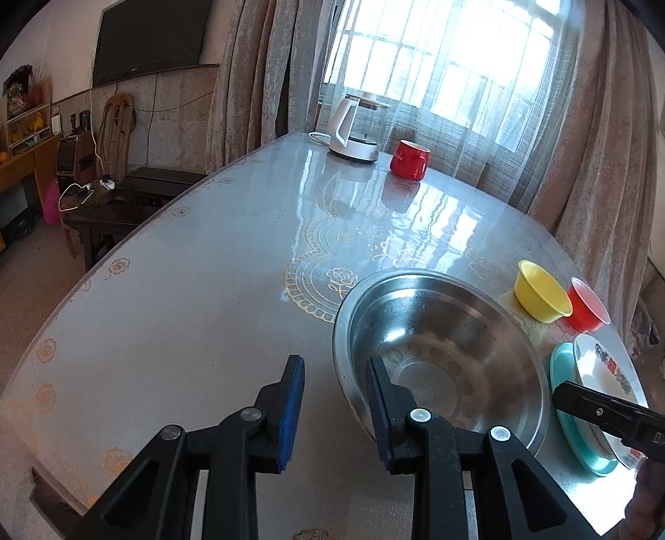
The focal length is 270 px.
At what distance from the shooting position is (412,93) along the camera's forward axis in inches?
37.54

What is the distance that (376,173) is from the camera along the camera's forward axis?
1.982ft

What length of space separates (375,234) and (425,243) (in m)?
0.081

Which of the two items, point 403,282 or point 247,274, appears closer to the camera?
point 403,282

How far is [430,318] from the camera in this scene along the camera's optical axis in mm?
216

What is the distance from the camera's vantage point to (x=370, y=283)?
0.630 feet

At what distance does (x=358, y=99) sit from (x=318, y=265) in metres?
0.481

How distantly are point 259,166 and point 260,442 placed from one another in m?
0.501

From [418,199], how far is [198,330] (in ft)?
1.596

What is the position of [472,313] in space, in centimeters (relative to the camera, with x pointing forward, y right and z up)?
(20.8, 12.0, -3.5)

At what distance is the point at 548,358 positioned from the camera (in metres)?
0.248

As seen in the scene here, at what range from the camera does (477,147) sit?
3.153 ft

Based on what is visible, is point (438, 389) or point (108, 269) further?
point (108, 269)

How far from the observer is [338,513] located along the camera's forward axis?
10.9 centimetres

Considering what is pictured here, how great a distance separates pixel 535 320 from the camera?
0.303 meters

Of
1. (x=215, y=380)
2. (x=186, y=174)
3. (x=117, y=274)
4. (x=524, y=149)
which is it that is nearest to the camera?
(x=215, y=380)

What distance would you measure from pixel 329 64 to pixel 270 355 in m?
1.208

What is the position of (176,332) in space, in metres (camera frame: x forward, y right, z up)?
(0.181, -0.122, -0.047)

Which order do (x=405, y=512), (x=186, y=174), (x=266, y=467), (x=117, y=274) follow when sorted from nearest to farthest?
(x=266, y=467)
(x=405, y=512)
(x=117, y=274)
(x=186, y=174)

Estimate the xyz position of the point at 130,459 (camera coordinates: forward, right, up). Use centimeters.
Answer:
(9.8, -12.5, -11.2)

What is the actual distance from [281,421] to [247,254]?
222 mm

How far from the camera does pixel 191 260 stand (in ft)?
0.812

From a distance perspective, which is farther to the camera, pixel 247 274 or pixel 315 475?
pixel 247 274
